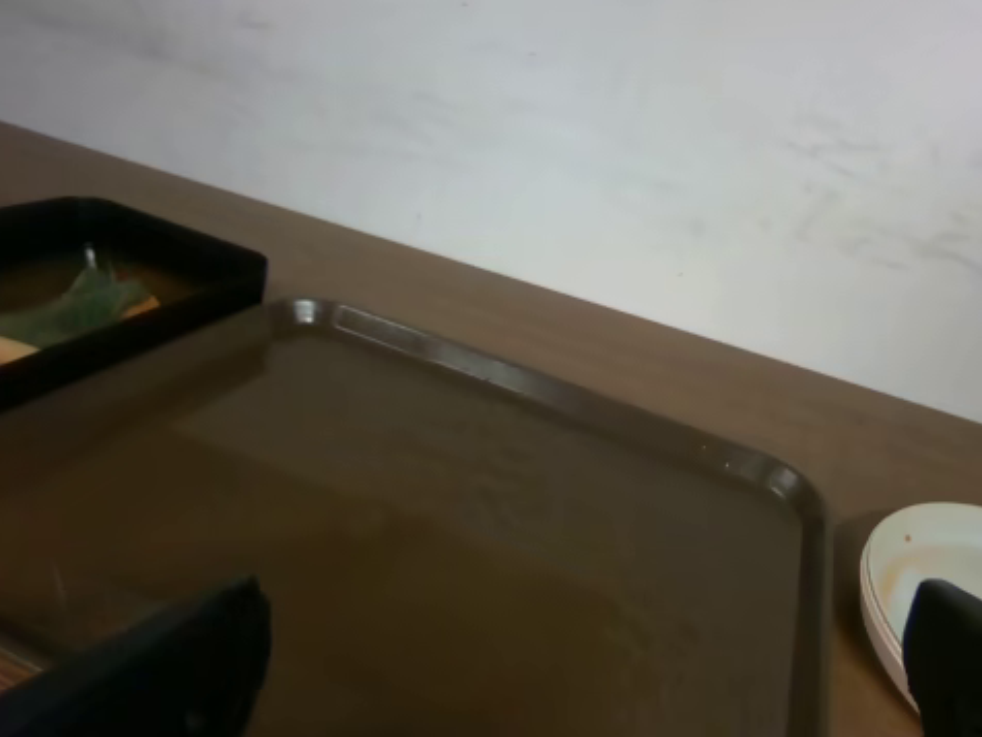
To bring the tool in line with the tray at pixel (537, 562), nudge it left.
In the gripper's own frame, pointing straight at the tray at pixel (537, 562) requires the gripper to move down.
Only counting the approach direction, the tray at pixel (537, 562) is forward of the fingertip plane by 197 mm.
